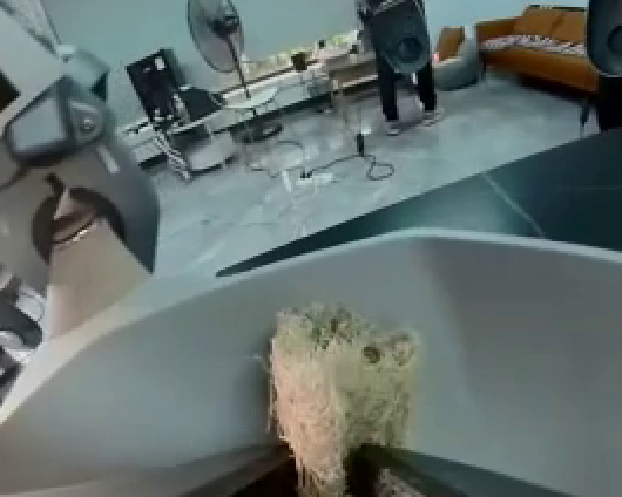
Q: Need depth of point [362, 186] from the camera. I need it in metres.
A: 2.050 m
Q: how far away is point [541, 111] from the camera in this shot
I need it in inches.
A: 87.3 in
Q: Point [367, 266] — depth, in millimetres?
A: 111 mm
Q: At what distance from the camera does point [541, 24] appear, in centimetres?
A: 238.4 cm
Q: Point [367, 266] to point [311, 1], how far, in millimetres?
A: 3905 mm
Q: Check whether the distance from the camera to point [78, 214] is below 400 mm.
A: Yes
